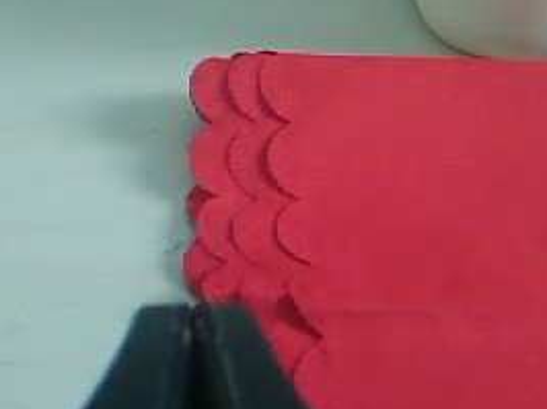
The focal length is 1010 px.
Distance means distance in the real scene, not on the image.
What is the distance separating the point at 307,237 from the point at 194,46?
5.92 inches

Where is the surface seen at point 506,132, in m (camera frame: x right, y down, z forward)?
(0.095, -0.030, 0.425)

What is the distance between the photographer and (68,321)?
0.352 meters

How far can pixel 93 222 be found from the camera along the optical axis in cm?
39.0

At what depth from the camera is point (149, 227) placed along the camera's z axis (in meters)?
0.390

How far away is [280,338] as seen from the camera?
34.2 cm

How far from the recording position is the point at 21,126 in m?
0.435

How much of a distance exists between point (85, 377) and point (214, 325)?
0.236 metres

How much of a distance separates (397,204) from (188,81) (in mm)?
126

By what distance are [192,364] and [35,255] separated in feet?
0.938

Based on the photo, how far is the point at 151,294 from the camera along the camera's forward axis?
364 mm

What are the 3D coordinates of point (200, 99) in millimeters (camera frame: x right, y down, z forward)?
(-30, -44, 420)

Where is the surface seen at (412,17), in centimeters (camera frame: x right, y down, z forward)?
(7.0, -9.5, 51.5)

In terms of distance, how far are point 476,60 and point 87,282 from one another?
198mm

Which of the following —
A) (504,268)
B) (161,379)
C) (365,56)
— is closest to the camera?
(161,379)

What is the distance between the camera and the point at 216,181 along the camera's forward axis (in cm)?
39.8

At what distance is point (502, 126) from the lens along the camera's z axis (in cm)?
42.7

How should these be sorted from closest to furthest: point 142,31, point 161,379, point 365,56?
point 161,379
point 365,56
point 142,31

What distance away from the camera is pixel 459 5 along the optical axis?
47.4cm

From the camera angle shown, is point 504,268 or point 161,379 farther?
point 504,268

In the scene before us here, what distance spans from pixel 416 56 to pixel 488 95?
6.1 centimetres

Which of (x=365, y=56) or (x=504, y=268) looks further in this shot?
(x=365, y=56)
